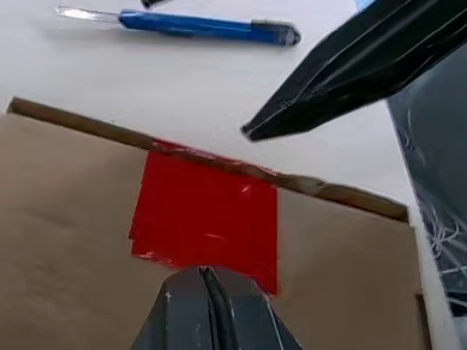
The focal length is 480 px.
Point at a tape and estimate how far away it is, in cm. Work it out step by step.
Pixel: (207, 207)
Edges: (137, 201), (276, 239)
Size in pixels = √((276 - 137)² + (239 - 201)²) = 144 px
Actual size ≈ 4.1 cm
Distance from the camera = focal length × actual size / size in pixels = 480 × 4.1 / 144 = 13.7 cm
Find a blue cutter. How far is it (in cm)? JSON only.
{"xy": [199, 25], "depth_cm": 26.1}
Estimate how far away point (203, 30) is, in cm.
26.2
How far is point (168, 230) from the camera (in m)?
0.13
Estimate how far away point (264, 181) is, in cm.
14.6
